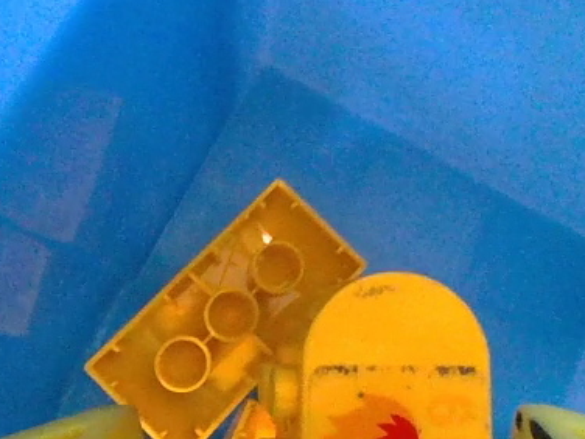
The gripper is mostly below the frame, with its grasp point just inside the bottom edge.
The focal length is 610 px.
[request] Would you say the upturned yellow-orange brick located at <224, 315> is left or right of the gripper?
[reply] left
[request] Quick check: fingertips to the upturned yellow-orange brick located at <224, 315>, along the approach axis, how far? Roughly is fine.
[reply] 5 cm
